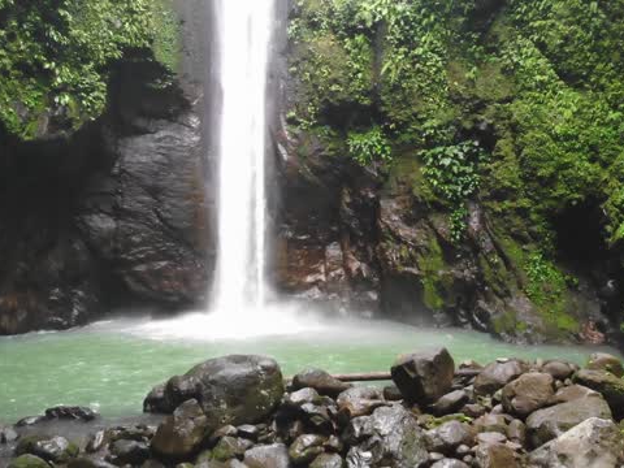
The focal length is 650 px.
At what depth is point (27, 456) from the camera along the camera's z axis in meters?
6.31

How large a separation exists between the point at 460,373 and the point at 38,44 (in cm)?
1055

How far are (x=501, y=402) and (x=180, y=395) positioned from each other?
3.52 m

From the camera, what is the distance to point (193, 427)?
651cm

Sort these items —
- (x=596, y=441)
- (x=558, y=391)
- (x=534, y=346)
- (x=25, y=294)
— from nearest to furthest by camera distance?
1. (x=596, y=441)
2. (x=558, y=391)
3. (x=534, y=346)
4. (x=25, y=294)

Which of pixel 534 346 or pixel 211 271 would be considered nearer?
pixel 534 346

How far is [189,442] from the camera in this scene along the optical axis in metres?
6.40

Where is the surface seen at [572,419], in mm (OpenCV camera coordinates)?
(2424, 1724, 5924)

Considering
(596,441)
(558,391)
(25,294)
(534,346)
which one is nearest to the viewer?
(596,441)

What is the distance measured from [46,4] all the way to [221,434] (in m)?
10.5

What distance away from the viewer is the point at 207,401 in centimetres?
694

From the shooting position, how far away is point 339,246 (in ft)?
52.0

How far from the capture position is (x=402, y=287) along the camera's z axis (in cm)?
1440

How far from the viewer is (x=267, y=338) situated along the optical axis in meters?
12.6

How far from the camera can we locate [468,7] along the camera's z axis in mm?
14853

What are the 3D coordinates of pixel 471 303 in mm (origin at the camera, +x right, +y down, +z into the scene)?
(3306, 1444, 13338)

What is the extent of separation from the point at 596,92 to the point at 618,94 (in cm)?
42

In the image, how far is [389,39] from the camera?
1547cm

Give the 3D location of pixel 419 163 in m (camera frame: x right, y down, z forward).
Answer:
(2.42, -1.60, 14.54)

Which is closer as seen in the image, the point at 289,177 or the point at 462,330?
the point at 462,330

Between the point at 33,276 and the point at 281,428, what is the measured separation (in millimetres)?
9405

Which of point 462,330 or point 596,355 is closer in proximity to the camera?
point 596,355

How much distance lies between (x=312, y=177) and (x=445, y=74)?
3893mm
